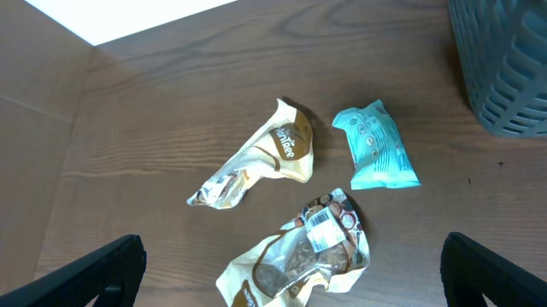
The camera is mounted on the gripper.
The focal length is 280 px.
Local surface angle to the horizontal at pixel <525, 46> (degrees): 83°
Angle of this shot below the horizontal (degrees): 62°
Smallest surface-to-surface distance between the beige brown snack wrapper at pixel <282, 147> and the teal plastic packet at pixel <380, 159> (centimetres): 3.0 cm
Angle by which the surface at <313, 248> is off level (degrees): 25°
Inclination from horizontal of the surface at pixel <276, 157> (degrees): 28°
